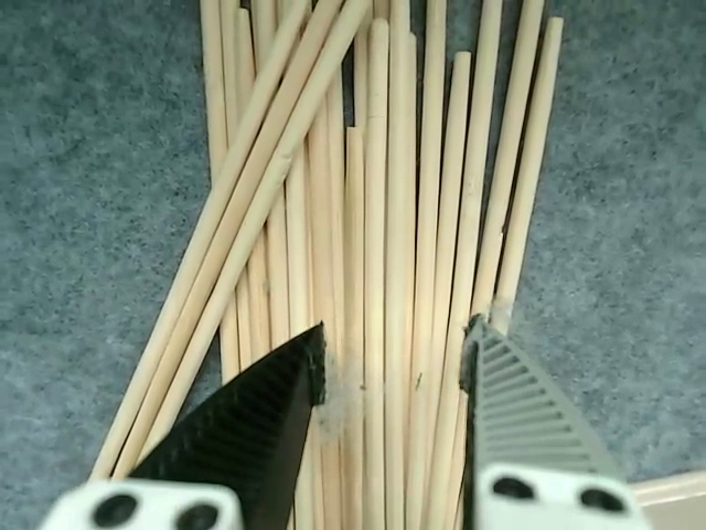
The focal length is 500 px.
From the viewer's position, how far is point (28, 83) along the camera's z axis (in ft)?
0.449

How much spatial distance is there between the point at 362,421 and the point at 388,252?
5.0cm

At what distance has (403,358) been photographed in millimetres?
142

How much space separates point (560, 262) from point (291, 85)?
8.9 centimetres

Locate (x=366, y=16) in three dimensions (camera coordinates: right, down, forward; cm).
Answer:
(0.6, -6.1, 12.6)

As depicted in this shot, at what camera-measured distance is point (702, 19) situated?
0.130 m

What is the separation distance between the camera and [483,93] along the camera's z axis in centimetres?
13.0

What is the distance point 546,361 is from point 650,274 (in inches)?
1.50

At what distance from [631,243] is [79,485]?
0.183m

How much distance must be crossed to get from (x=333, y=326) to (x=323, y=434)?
0.034 m

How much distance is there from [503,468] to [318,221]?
0.250ft

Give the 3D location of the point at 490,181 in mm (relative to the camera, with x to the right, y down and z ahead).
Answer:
(40, -22, 137)

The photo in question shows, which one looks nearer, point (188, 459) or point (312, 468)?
point (188, 459)

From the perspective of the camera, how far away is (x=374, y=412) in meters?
0.144

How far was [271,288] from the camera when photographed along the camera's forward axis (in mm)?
137

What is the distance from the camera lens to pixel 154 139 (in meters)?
0.140

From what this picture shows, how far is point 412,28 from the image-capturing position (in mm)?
130

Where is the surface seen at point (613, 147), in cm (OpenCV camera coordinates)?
(7.4, -3.1, 13.7)

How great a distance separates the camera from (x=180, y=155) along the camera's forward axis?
0.462ft

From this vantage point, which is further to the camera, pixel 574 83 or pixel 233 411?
pixel 574 83

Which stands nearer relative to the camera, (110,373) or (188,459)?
(188,459)
